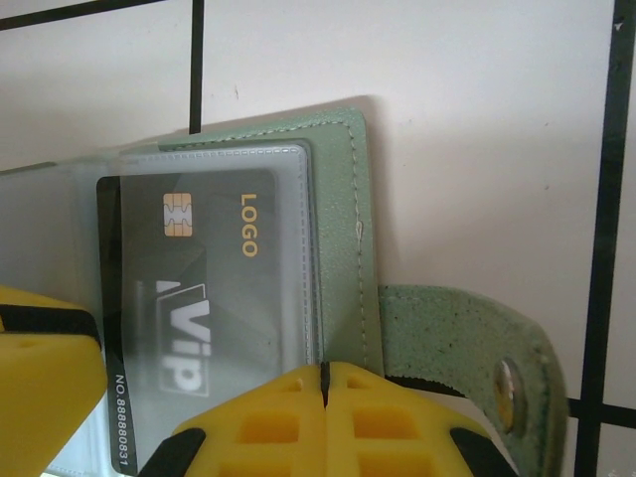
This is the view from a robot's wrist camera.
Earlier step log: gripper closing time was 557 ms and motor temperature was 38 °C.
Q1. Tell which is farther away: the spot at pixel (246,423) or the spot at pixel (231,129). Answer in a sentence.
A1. Of the spot at pixel (246,423) and the spot at pixel (231,129), the more remote from the camera is the spot at pixel (231,129).

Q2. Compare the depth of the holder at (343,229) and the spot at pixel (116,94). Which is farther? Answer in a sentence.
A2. Looking at the holder at (343,229) and the spot at pixel (116,94), the one further back is the spot at pixel (116,94).

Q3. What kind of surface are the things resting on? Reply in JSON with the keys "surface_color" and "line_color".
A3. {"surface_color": "white", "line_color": "black"}

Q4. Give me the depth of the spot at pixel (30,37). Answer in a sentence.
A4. From the lens, the spot at pixel (30,37) is about 5.2 in away.

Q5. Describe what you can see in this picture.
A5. Yellow gripper fingers are over an open green card holder with a snap strap, which has a dark VIP card in a clear sleeve and lies on a white surface with black lines.

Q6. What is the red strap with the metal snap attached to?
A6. The strap is green, not red, and it is attached to the green card holder.

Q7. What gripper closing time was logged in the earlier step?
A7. The logged gripper closing time was 557 ms.

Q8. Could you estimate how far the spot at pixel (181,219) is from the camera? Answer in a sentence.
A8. The distance from the camera to the spot at pixel (181,219) is 3.9 in.

